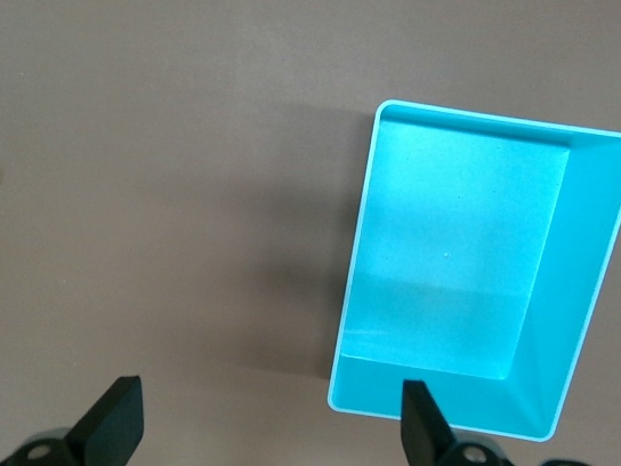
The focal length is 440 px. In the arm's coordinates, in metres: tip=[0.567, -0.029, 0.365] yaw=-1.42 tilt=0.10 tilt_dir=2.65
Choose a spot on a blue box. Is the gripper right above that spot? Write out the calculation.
Blue box: at (491, 214)
Where the gripper would land: (311, 219)
Offset right in the image ≈ 0.209 m
Offset up in the image ≈ 0.005 m
Image right, in the arm's axes = (cos(yaw), sin(yaw)) = (cos(-1.42), sin(-1.42)) = (0.150, -0.989)
Image up, in the arm's axes = (-sin(yaw), cos(yaw)) = (0.989, 0.150)
Move = offset right · image right + offset up · image up = 0.209 · (0.150, -0.989) + 0.005 · (0.989, 0.150) = (0.036, -0.206) m
New position = tip + move = (0.567, -0.029) + (0.036, -0.206) = (0.603, -0.235) m
Length of the move = √(0.036² + (-0.206)²) = 0.209 m
Lined up (within 0.02 m)? 0.209 ≥ 0.02, so no
